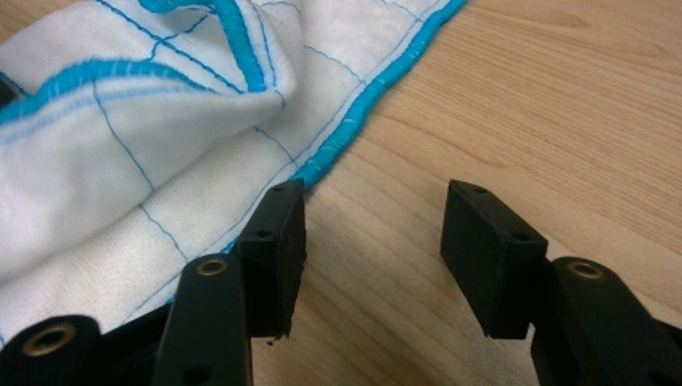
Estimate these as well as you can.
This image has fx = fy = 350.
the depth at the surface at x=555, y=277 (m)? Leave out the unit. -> 0.062
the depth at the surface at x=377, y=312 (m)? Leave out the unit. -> 0.100
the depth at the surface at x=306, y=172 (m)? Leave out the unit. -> 0.121
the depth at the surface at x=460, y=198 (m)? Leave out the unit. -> 0.083
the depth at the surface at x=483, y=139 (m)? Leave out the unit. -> 0.129
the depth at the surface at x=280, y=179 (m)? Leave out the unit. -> 0.121
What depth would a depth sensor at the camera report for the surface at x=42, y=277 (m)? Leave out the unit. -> 0.104
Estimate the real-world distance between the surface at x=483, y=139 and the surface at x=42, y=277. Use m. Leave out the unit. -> 0.151
